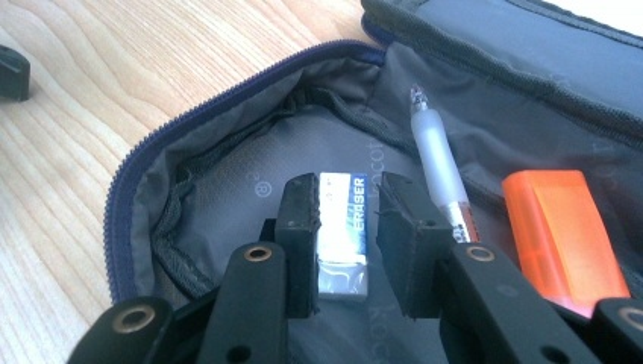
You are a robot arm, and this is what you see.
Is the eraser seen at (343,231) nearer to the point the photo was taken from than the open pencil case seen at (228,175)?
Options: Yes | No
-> Yes
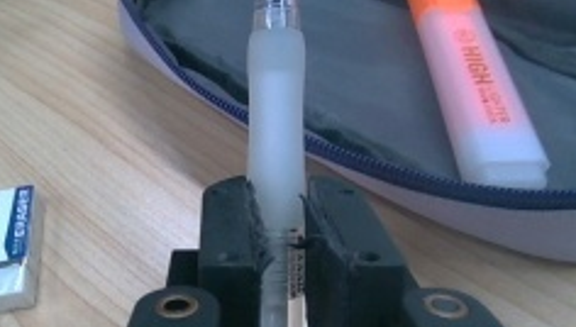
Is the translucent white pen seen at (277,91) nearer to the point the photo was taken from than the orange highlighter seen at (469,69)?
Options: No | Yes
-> Yes
